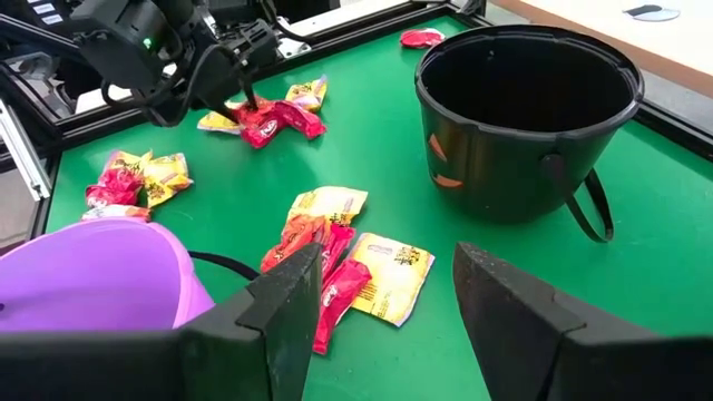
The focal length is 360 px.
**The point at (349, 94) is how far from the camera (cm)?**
56.0 cm

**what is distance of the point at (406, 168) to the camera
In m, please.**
0.436 m

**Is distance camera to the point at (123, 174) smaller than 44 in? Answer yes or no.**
Yes

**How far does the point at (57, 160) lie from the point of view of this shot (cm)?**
55.4 cm

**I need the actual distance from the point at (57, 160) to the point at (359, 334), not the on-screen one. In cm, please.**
55.2 cm

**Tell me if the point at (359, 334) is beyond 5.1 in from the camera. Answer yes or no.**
Yes

